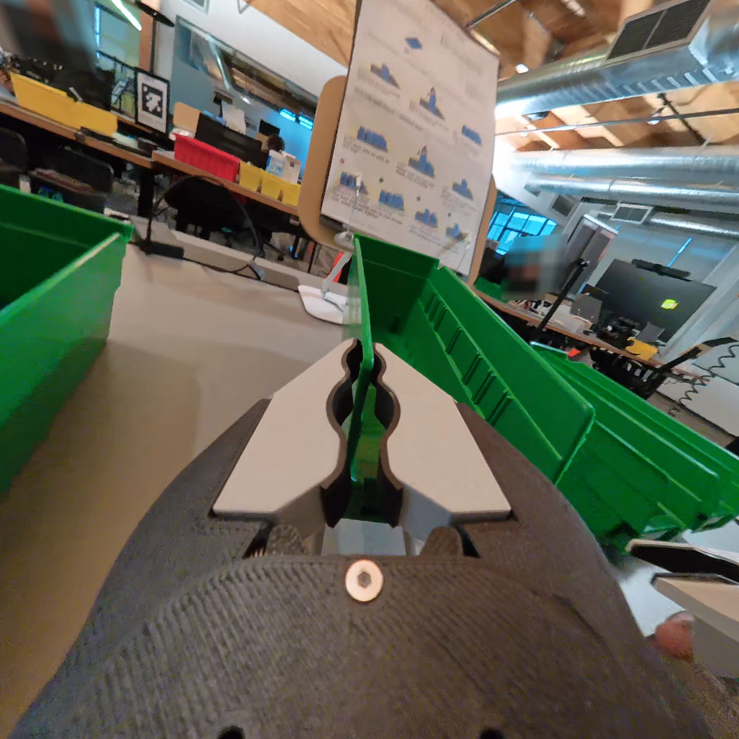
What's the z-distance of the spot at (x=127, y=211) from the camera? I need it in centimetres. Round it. 261 centimetres, roughly.
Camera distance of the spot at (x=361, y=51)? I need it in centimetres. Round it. About 45 centimetres.
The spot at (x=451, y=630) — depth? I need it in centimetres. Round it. 4 centimetres.
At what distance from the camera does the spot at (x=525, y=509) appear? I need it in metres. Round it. Maybe 0.06 metres.
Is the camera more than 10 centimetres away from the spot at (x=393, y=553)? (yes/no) Yes.
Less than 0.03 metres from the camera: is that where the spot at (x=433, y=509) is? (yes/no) No.
